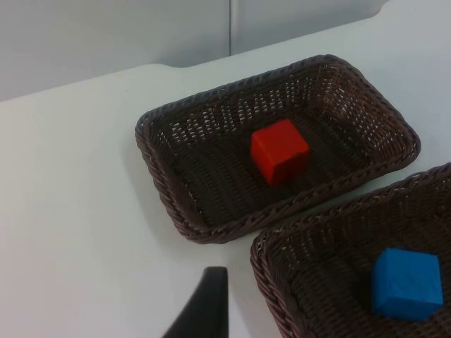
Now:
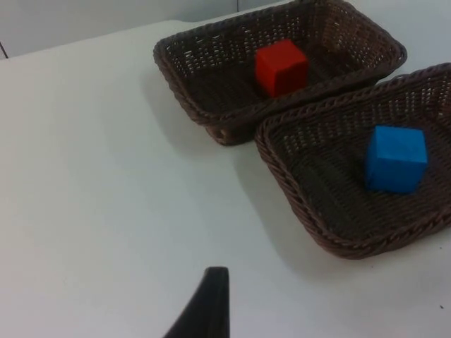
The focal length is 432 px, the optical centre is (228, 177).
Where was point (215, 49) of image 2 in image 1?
[206, 119]
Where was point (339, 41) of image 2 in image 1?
[342, 110]
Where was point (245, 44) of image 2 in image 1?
[240, 112]
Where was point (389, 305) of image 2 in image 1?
out of view
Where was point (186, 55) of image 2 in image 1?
[173, 128]
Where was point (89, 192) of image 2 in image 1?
[61, 304]
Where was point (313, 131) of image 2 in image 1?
[315, 239]
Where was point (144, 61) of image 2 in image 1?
[125, 120]
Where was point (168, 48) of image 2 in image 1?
[152, 123]
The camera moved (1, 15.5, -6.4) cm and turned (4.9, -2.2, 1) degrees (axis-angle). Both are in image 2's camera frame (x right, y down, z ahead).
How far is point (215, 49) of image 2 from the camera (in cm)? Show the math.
Match in image 1: (206, 119)
Lens distortion: small
Corrected for the turn = (206, 119) rotated by (-4.9, 2.2, -1) degrees = (222, 157)
Shift in y = 157 − 49 = 108 px
Pixels from centre = 157 − 177 = -20 px
Depth = (focal length × move down − pixels from centre × move ahead) / shift = (432 × 15.5 − (-20) × (-6.4)) / 108 = (6696 − 128) / 108 = 6568 / 108 = 60.8 cm
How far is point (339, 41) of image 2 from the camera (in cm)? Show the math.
Match in image 1: (342, 110)
Lens distortion: small
Corrected for the turn = (342, 110) rotated by (-4.9, 2.2, -1) degrees = (358, 145)
Shift in y = 145 − 41 = 104 px
Pixels from centre = 145 − 177 = -32 px
Depth = (focal length × move down − pixels from centre × move ahead) / shift = (432 × 15.5 − (-32) × (-6.4)) / 104 = (6696 − 204.8) / 104 = 6491.2 / 104 = 62.4 cm
